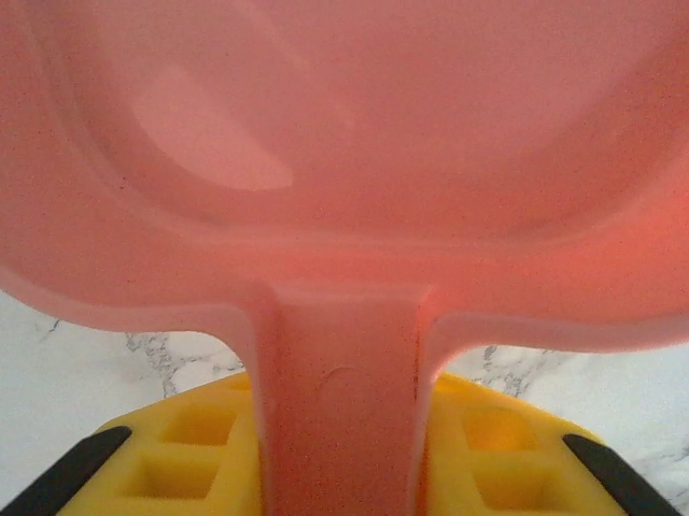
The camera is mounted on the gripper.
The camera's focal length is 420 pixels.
Q: Find the depth of point [46, 258].
A: 2.7 inches
Q: For this image, determine the depth of the marble worktop seen at [65, 354].
A: 5.1 inches
Q: Estimate depth: the pink dustpan seen at [345, 161].
A: 3.5 inches
